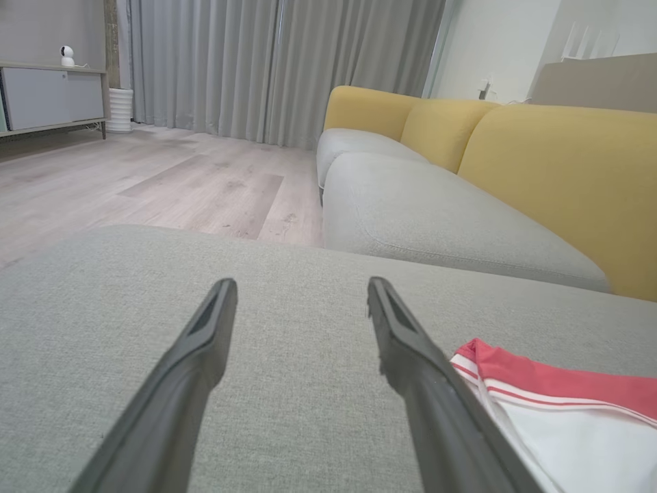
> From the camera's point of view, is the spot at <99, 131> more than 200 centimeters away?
yes
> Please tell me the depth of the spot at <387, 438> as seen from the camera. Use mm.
212 millimeters or so.
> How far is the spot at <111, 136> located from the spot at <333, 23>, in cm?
That's roughly 230.0 centimeters.
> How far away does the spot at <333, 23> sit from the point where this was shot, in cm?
Estimated at 325.9 centimeters.
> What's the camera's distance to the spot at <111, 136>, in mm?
It's 2682 millimeters away.
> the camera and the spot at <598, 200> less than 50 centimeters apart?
no
